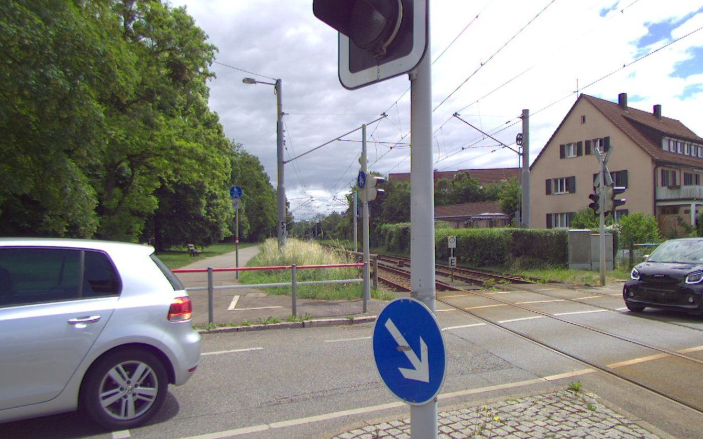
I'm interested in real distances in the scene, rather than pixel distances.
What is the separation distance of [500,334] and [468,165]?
73.4 m

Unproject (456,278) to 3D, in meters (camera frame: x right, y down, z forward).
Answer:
(3.82, 2.10, 18.88)

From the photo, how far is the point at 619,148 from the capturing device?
40284mm

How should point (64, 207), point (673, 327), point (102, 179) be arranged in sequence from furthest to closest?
point (102, 179) > point (64, 207) > point (673, 327)

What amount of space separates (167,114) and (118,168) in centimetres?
960

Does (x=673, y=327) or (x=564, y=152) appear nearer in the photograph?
(x=673, y=327)

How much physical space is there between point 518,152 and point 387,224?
28.0m

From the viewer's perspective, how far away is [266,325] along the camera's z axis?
28.9 feet

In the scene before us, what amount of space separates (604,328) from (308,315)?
16.3 feet

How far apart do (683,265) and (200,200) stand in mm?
31216

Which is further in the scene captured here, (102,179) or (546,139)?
(546,139)

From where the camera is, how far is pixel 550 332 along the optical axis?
8068 mm

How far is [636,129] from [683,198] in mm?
7407

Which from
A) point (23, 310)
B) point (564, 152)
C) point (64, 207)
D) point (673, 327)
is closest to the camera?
point (23, 310)

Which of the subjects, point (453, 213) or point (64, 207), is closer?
point (64, 207)

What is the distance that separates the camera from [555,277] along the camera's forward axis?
60.0 ft

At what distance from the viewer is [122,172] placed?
110 feet

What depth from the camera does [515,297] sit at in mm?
12212

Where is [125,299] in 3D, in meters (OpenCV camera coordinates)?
(-1.81, 0.62, 4.06)

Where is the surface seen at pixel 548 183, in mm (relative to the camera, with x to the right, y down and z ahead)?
(16963, -3003, 44991)

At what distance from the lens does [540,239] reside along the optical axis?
21.8 metres

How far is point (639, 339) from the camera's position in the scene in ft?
24.7

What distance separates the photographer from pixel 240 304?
10.5 m
